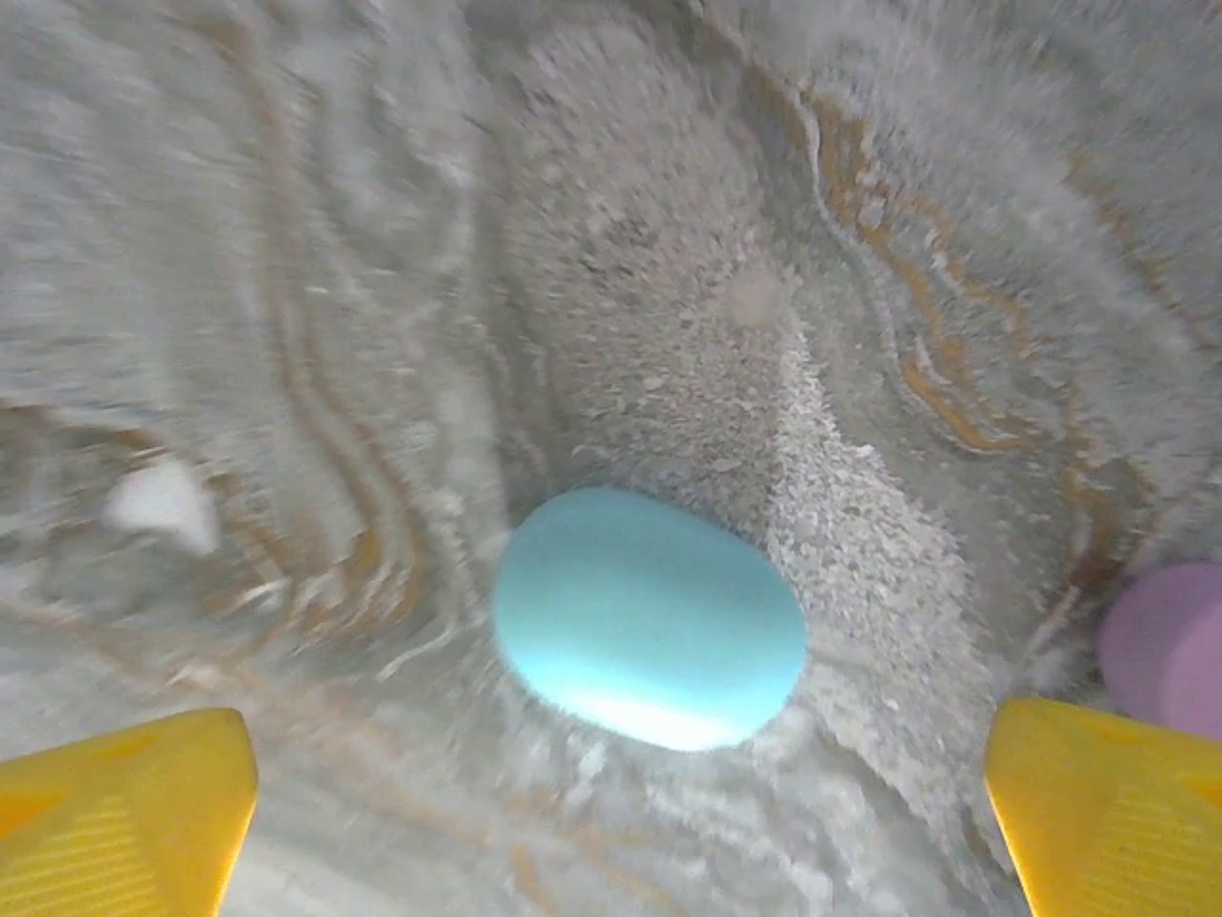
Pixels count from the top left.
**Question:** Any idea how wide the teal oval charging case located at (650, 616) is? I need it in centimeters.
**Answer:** Close to 4.3 centimeters.

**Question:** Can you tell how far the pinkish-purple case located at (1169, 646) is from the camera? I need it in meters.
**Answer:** That's 0.144 meters.

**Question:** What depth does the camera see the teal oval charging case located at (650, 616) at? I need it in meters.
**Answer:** I'd say 0.133 meters.

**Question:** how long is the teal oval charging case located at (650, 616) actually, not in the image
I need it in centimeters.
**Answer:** It's about 6.0 centimeters long.

